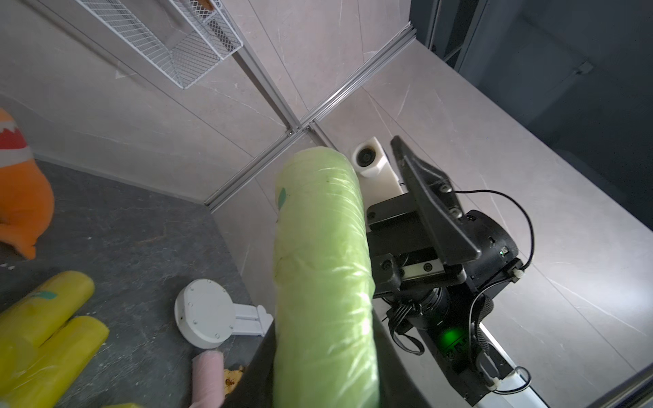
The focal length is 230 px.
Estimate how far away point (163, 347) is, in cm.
39.4
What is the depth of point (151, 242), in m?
0.509
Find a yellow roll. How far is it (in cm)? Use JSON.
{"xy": [71, 347], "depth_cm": 26.2}
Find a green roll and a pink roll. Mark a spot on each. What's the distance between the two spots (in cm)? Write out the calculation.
Green roll: at (336, 370), depth ≈ 6.0 cm
Pink roll: at (209, 361), depth ≈ 40.3 cm
Offset across the image ≈ 31.2 cm
Depth offset = 40.3 − 6.0 = 34.3 cm
Straight-line distance = √(offset across the image² + depth offset²) = √(31.2² + 34.3²) = 46.4 cm
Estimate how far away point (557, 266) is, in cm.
58.4
